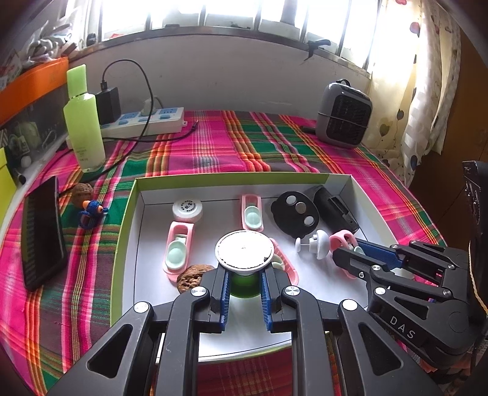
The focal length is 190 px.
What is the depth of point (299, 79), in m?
0.44
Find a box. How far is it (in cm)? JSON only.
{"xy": [128, 231], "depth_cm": 12.6}
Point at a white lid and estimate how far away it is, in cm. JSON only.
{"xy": [244, 251], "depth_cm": 10.3}
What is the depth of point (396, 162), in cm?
50.7
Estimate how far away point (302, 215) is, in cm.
16.9
